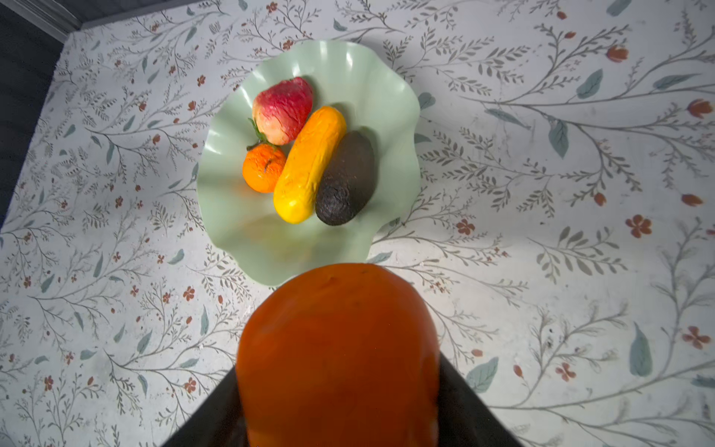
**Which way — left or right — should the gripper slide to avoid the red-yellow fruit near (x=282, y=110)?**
right

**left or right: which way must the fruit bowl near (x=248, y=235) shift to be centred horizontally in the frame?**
right

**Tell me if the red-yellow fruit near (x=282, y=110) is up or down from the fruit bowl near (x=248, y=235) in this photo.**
up

